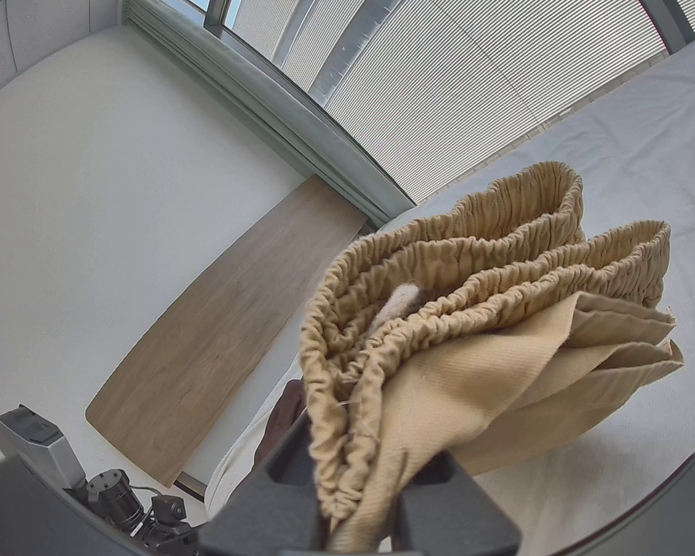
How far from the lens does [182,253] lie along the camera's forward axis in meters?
0.91

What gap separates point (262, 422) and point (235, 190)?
99.8 cm

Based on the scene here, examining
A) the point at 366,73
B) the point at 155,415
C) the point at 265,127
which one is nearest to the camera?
the point at 155,415

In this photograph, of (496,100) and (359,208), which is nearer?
(496,100)

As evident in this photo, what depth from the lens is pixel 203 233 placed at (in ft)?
3.21

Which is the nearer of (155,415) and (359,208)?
(155,415)

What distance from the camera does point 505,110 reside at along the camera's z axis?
71.2 centimetres

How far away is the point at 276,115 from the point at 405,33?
0.71 meters

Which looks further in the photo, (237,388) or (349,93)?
(349,93)

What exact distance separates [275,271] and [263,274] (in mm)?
52

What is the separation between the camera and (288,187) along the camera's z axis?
126.0 centimetres

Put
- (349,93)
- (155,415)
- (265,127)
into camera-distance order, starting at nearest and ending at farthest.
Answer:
(155,415) < (349,93) < (265,127)

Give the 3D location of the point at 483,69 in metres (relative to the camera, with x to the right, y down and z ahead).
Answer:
(0.495, -0.756, 0.644)

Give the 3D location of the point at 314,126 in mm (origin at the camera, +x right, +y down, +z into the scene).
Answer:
(-162, -711, 1045)

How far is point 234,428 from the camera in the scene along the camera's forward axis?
0.80 metres

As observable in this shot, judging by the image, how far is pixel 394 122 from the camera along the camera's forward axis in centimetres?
99.4

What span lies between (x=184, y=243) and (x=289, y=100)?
81.5 cm

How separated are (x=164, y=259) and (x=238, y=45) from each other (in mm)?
1212

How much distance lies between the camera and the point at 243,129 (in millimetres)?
1202

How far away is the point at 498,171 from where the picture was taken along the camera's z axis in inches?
26.71

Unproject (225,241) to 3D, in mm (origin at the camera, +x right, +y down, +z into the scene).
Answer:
(-539, -154, 1022)

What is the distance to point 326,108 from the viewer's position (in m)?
1.12

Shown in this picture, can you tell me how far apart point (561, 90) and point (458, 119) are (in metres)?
0.42
